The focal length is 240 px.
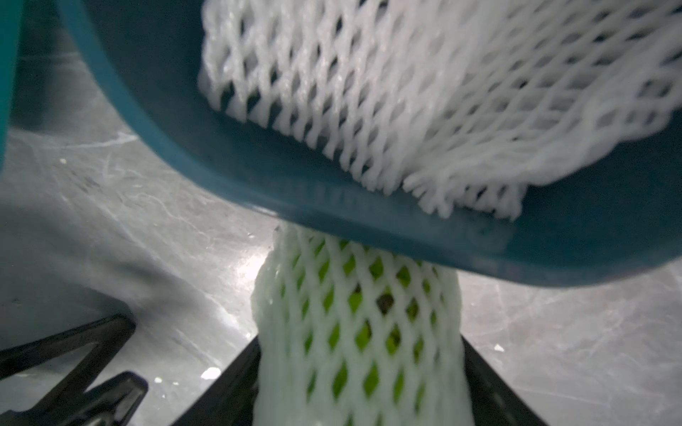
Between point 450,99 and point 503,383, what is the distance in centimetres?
7.9

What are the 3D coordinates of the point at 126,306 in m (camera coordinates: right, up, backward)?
(-0.137, -0.056, -0.144)

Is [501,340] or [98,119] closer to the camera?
[98,119]

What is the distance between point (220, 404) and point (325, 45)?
91 mm

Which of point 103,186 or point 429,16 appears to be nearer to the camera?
point 429,16

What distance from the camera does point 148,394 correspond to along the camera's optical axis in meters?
0.16

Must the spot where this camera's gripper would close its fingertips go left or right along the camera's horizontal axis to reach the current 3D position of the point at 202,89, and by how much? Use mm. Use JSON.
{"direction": "left", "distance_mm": 42}

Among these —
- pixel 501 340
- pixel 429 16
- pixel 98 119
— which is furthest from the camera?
pixel 501 340

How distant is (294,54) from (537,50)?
69 millimetres

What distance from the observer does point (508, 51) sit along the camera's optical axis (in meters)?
0.07

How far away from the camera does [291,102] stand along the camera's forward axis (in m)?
0.07

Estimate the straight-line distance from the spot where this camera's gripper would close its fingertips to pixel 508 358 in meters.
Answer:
0.11

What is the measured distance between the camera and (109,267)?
0.14 m

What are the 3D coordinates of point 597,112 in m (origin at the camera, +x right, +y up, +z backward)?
(0.066, 0.024, -0.064)

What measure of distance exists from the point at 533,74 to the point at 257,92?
0.264 ft

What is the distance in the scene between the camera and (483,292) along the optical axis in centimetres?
13.5

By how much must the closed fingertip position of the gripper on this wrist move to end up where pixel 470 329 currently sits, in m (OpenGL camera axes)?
(0.069, -0.017, -0.046)

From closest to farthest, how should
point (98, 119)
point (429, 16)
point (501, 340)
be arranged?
point (429, 16)
point (98, 119)
point (501, 340)

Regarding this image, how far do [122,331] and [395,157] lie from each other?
0.607 ft

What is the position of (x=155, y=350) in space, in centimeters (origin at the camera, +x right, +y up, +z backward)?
(-12.5, -8.4, -15.0)

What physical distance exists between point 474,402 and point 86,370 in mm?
190

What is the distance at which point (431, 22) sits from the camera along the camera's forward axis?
62 millimetres

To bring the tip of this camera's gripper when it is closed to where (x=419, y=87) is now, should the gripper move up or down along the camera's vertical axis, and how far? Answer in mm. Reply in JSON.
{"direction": "up", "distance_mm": 83}

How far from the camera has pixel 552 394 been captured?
0.498 ft

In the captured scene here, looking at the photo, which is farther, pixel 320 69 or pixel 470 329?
pixel 470 329

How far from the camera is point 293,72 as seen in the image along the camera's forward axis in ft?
0.22

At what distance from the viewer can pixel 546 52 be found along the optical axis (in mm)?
69
